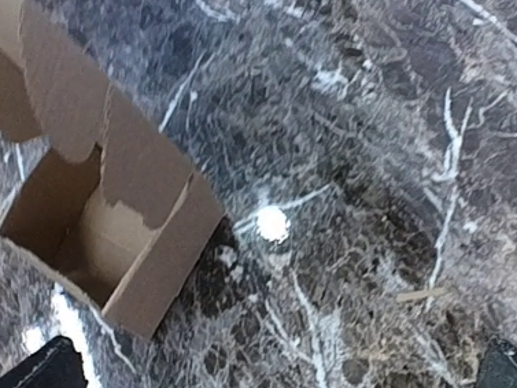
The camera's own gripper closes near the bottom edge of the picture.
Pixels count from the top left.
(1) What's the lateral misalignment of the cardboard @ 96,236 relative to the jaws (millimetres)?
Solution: left 137 millimetres
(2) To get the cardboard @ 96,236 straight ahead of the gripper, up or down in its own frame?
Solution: down
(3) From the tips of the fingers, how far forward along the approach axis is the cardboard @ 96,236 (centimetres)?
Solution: about 19.6 centimetres
